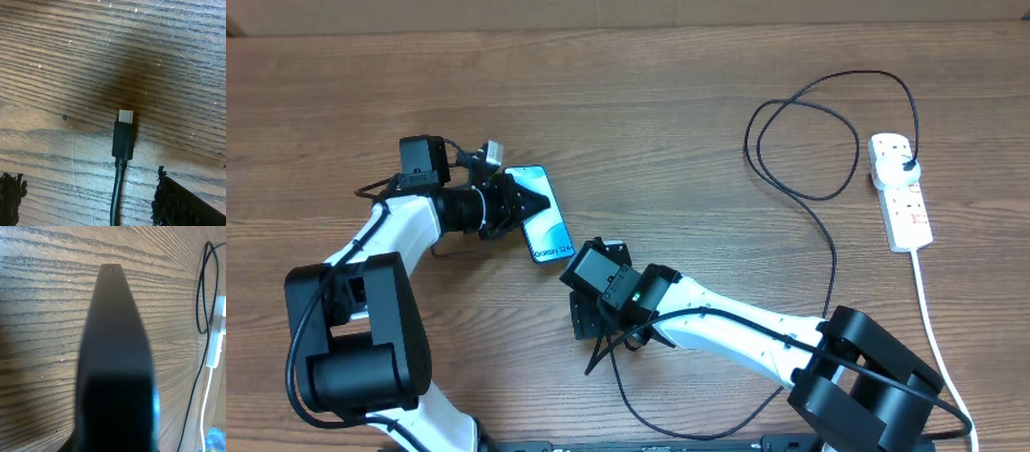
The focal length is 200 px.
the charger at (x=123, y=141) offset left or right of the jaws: 1.8 cm to the right
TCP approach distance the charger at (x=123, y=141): 2.3 cm
